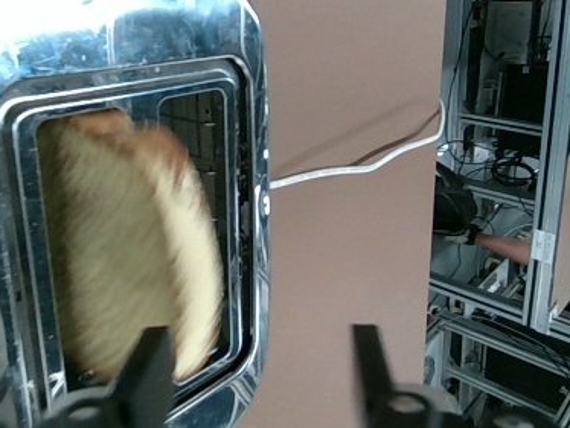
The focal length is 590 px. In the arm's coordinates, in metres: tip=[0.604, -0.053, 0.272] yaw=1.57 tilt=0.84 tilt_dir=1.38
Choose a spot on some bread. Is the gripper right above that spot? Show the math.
Bread: at (130, 259)
Going straight down, the gripper lands at: (118, 271)
Error right in the image ~ 0.004 m
Error up in the image ~ 0.004 m
Image right, in the arm's axes = (cos(yaw), sin(yaw)) = (cos(1.57), sin(1.57)) = (0.001, 1.000)
Image up, in the arm's axes = (-sin(yaw), cos(yaw)) = (-1.000, 0.001)
Move = error right * image right + error up * image up = 0.004 * (0.001, 1.000) + 0.004 * (-1.000, 0.001) = (-0.004, 0.004) m
Target = tip + move = (0.604, -0.053) + (-0.004, 0.004) = (0.600, -0.049) m
Length of the move = sqrt((-0.004)**2 + 0.004**2) = 0.006 m
Lined up (within 0.02 m)? 0.006 < 0.02, so yes
